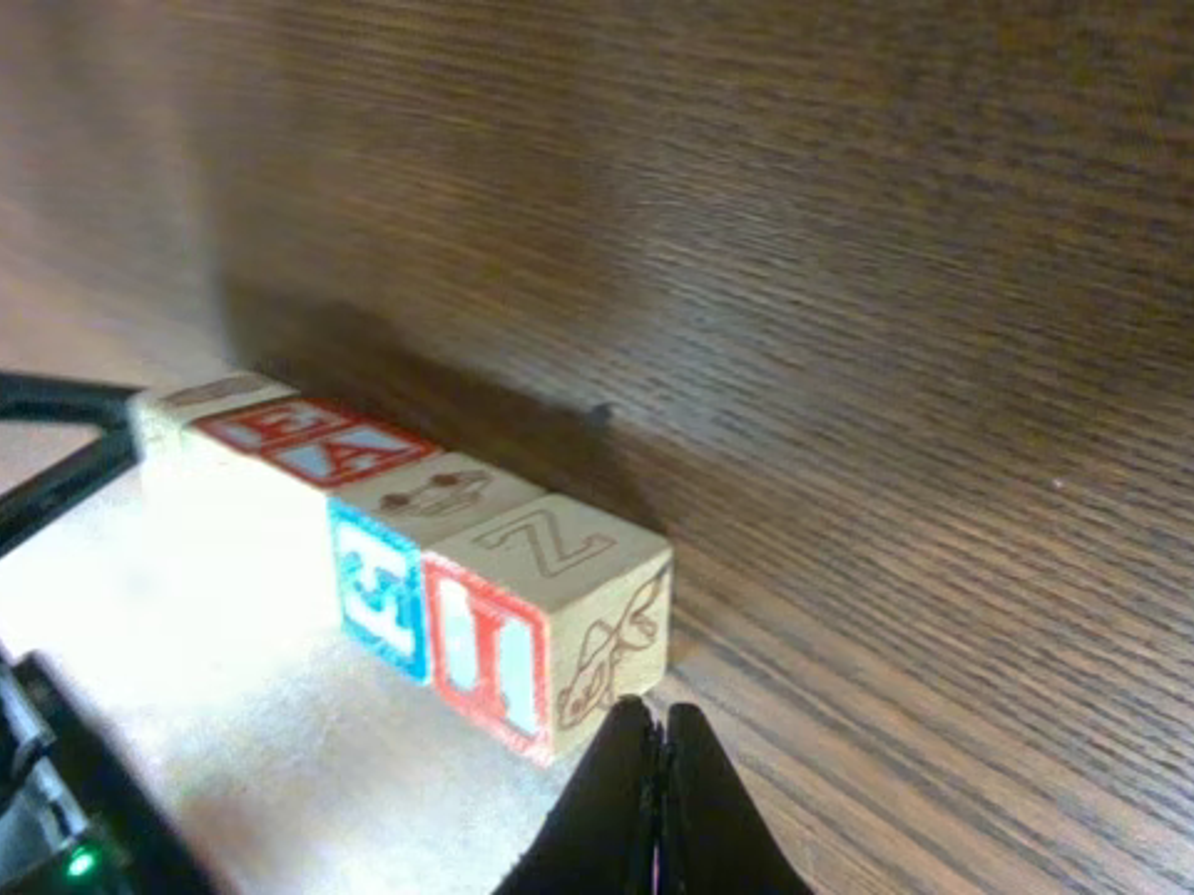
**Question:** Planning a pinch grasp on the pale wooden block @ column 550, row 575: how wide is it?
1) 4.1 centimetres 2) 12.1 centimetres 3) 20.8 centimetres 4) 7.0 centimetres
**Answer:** 1

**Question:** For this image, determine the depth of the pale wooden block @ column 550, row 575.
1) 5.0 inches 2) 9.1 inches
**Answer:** 1

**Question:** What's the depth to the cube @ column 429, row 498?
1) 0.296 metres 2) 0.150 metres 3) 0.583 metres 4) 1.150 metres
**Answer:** 2

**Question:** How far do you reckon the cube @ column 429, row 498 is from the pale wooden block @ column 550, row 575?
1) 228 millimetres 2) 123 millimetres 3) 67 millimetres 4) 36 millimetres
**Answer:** 4

